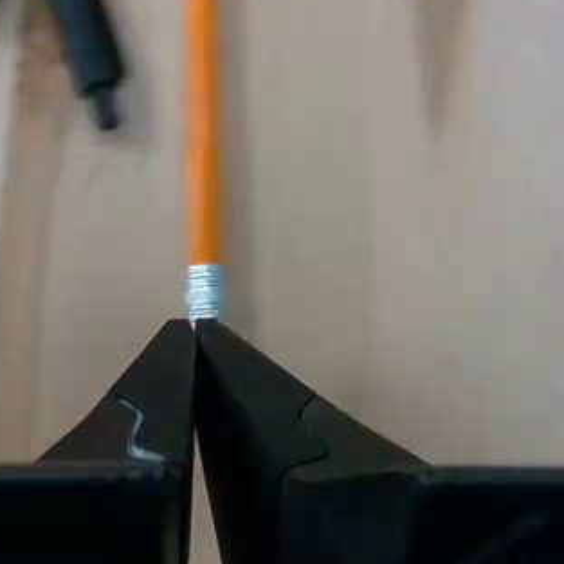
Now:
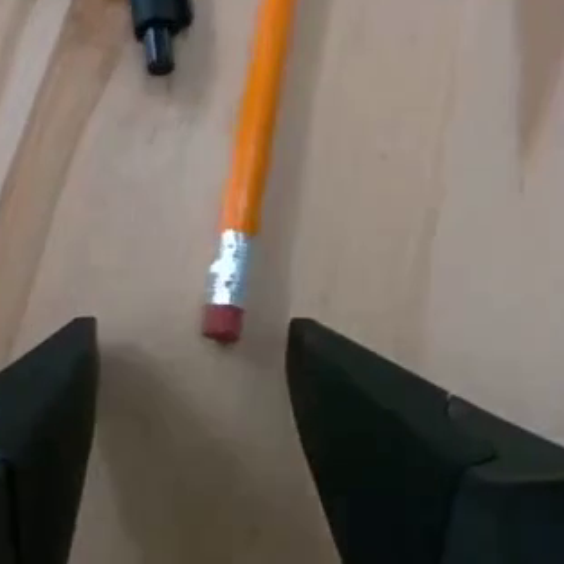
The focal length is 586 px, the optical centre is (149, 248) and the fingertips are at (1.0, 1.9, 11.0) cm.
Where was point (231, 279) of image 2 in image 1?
[206, 307]
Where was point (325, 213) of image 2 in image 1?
[276, 228]
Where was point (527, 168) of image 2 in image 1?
[441, 143]
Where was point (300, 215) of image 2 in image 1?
[254, 234]
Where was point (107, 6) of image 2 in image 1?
[49, 67]
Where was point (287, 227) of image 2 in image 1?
[248, 245]
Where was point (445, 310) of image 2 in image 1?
[392, 298]
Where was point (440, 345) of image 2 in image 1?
[389, 335]
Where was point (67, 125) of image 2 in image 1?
[39, 191]
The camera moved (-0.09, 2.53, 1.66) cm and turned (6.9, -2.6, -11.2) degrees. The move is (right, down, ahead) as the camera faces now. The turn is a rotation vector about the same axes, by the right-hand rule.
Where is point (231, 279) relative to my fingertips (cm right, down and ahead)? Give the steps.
In image 1: (206, 307)
Lens distortion: small
Without the rotation = (206, 307) rotated by (-6.9, 2.6, 11.2) degrees = (214, 393)
Parallax in y = 393 − 279 = 114 px
Pixels from centre = 393 − 248 = 145 px
Depth = (focal length × move down − pixels from centre × move ahead) / parallax = (586 × 2.53 − 145 × 1.66) / 114 = (1482.58 − 240.7) / 114 = 1241.88 / 114 = 10.9 cm
Right of the camera = (x − centre x) × depth / focal length = (231 − 149) × 10.9 / 586 = 1.5 cm
Down from the camera = (y − centre y) × depth / focal length = (279 − 248) × 10.9 / 586 = 0.6 cm
Offset = (right, down, depth) − fingertips = (1.5, 0.6, 10.9) − (1.0, 1.9, 11.0) = (0.5, -1.3, -0.1) cm
Would the fingertips close on that exact spot? maybe
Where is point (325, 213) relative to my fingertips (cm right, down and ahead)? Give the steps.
In image 1: (276, 228)
Lens distortion: small
Without the rotation = (276, 228) rotated by (-6.9, 2.6, 11.2) degrees = (299, 327)
Parallax in y = 327 − 213 = 114 px
Pixels from centre = 327 − 248 = 79 px
Depth = (focal length × move down − pixels from centre × move ahead) / parallax = (586 × 2.53 − 79 × 1.66) / 114 = (1482.58 − 131.14) / 114 = 1351.44 / 114 = 11.9 cm
Right of the camera = (x − centre x) × depth / focal length = (325 − 149) × 11.9 / 586 = 3.6 cm
Down from the camera = (y − centre y) × depth / focal length = (213 − 248) × 11.9 / 586 = -0.7 cm
Offset = (right, down, depth) − fingertips = (3.6, -0.7, 11.9) − (1.0, 1.9, 11.0) = (2.6, -2.6, 0.9) cm
Would the fingertips close on that exact spot? no
